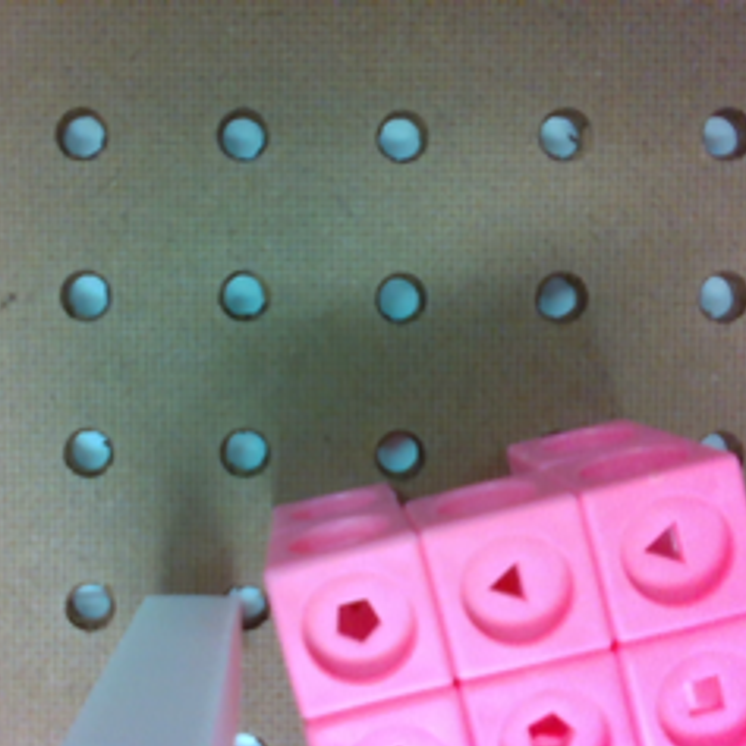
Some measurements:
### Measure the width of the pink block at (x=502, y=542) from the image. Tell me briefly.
Around 0.019 meters across.

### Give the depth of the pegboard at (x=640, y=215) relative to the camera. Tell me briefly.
I'd say 0.153 meters.

